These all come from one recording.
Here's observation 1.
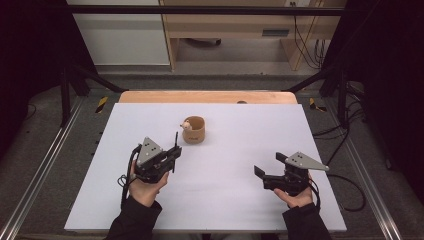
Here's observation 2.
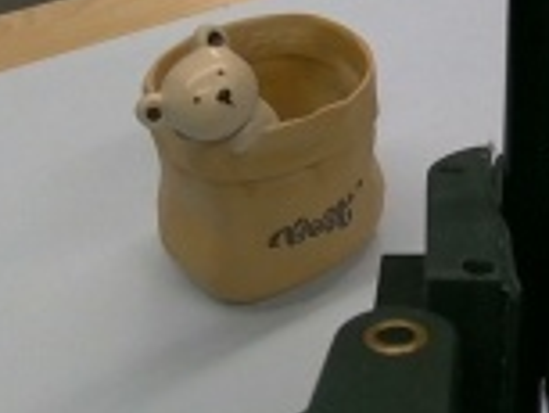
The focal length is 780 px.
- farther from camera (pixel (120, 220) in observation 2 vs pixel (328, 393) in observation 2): pixel (120, 220) in observation 2
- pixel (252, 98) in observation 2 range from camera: 9.3 inches
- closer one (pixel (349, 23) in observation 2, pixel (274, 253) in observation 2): pixel (274, 253) in observation 2
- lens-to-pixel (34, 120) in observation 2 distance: 15.3 inches
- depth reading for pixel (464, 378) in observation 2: 3.1 inches
